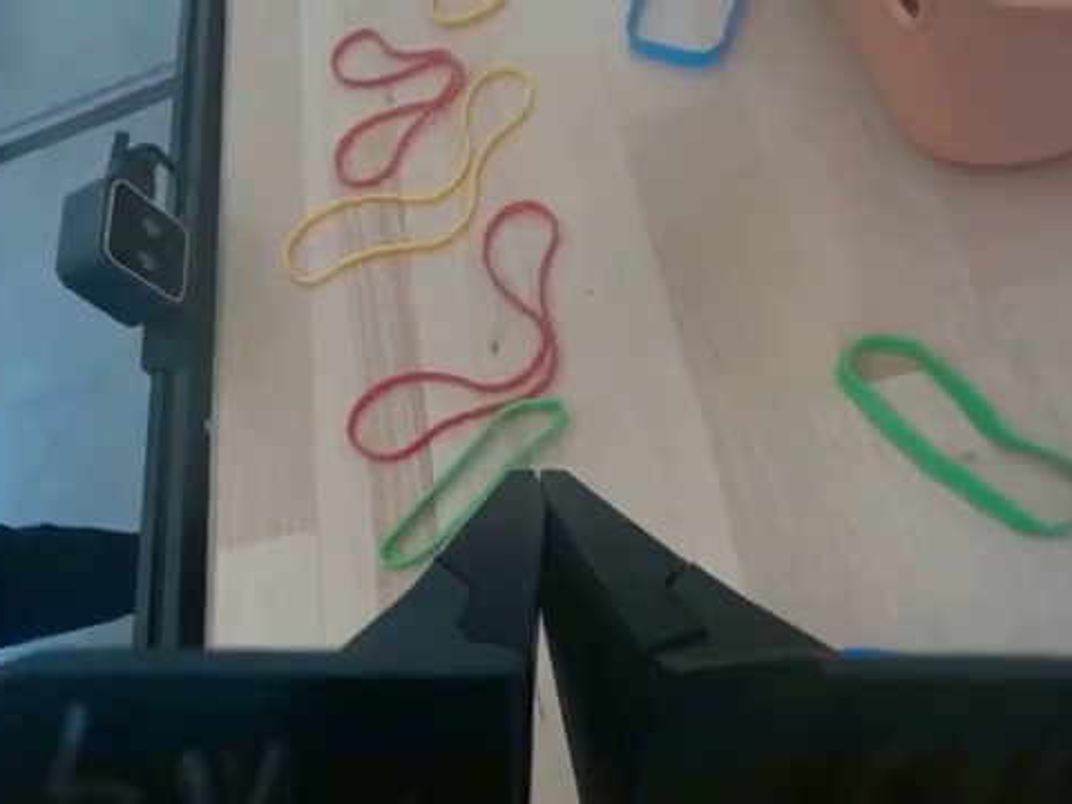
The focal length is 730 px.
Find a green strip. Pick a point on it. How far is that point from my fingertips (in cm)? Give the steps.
Where the fingertips would meet: pixel (537, 524), depth ≈ 10.9 cm
Green strip: pixel (939, 465), depth ≈ 20.9 cm
Ahead = object depth - fingertip depth = 20.9 - 10.9 = 10.0 cm
Right of the fingertips ≈ 12.6 cm
Down from the fingertips ≈ 0.1 cm
Straight-line distance = √(ahead² + right² + down²) = √(10.0² + 12.6² + 0.1²) = 16.1 cm
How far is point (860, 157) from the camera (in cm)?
25.4
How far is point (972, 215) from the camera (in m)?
0.23
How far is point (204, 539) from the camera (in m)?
0.28
